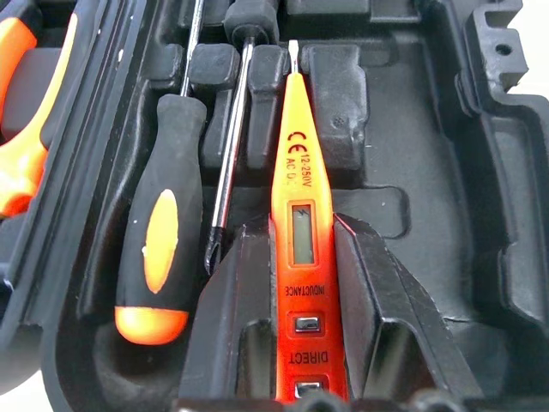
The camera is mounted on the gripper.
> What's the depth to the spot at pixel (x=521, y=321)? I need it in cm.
8.8 cm
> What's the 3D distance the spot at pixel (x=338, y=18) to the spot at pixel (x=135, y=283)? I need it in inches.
4.9 in
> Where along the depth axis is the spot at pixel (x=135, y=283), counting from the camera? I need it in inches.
3.7 in
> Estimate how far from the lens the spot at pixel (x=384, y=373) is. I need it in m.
0.063 m
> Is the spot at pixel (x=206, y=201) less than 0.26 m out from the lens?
Yep
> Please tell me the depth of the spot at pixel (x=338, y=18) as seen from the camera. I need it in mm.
135 mm
